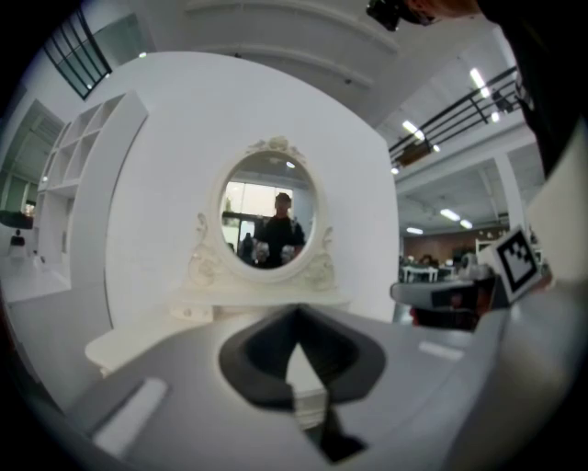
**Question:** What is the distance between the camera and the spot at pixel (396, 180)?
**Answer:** About 269.1 cm.

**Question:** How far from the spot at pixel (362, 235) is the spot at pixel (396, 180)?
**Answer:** About 307.0 cm.

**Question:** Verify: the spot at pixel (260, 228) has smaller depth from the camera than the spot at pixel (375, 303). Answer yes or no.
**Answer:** Yes.

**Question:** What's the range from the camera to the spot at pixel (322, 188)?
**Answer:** About 66.4 cm.

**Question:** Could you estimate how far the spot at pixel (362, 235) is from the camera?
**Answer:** About 73.9 cm.

